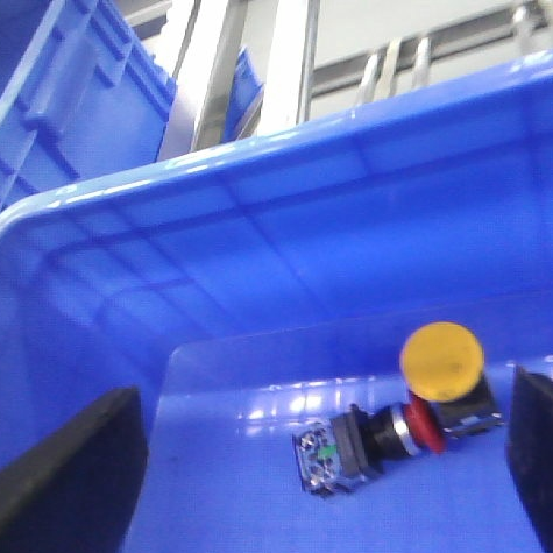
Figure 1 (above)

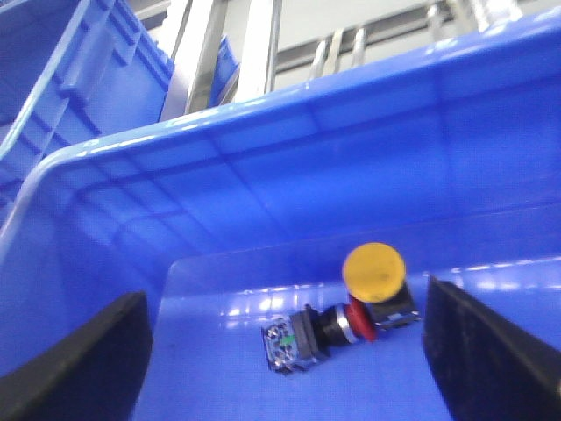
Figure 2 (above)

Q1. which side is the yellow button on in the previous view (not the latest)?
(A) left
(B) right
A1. (B) right

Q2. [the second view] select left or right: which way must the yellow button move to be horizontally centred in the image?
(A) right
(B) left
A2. (B) left

